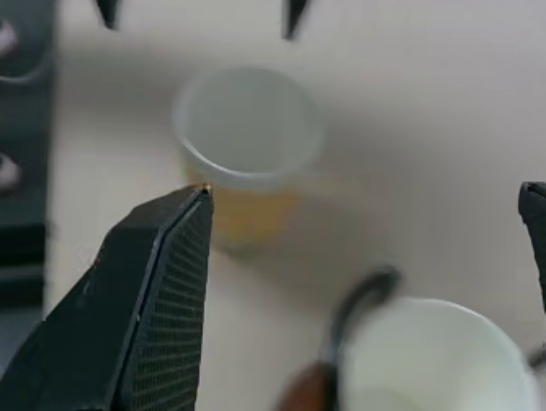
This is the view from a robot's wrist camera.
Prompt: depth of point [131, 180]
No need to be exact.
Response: Looks like 16 inches.

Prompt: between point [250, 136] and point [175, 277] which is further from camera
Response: Point [250, 136] is the more distant one.

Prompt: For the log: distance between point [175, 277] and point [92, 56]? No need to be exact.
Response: Just about 15 inches.

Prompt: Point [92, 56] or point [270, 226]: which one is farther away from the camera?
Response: My answer is point [92, 56].

